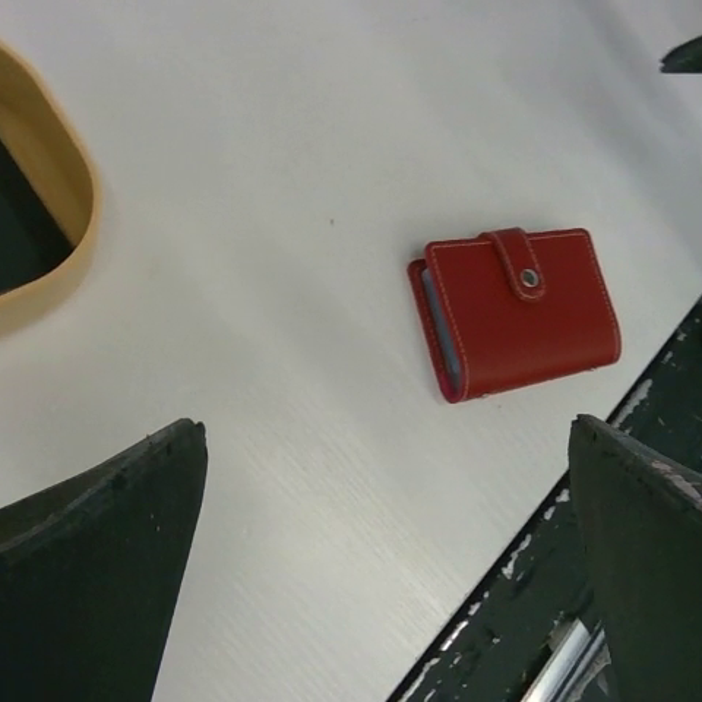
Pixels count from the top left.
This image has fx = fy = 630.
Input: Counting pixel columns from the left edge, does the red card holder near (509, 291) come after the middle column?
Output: Yes.
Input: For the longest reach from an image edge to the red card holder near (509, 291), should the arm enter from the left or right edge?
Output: Left.
